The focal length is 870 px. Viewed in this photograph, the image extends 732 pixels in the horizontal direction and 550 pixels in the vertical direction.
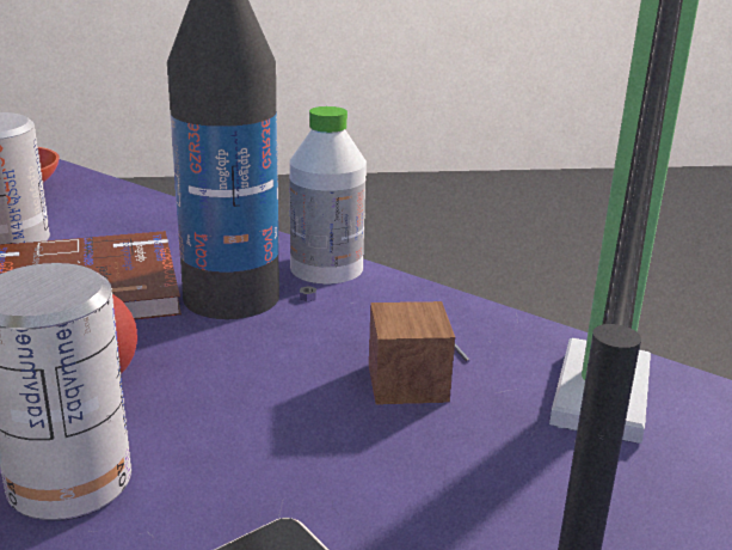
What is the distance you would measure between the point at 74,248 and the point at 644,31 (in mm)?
484

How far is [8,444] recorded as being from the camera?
43.4 centimetres

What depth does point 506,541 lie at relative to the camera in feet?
1.483

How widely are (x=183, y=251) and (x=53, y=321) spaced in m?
0.249

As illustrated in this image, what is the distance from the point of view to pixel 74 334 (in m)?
0.412

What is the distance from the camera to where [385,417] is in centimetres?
54.8

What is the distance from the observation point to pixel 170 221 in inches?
32.55

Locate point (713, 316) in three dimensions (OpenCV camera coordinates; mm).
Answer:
(1080, 128, 2693)

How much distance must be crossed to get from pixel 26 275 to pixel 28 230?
12.77 inches

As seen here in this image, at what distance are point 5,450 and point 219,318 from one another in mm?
236

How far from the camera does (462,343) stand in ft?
2.082

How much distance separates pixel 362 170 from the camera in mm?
693

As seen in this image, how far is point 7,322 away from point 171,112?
0.251m

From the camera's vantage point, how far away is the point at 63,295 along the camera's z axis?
422mm

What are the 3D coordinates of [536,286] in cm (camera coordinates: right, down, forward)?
(56.1, 3.7, 284.6)

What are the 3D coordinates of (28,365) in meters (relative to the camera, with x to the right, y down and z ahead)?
(-0.159, 0.043, 0.409)

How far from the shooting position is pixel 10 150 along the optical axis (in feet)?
2.317
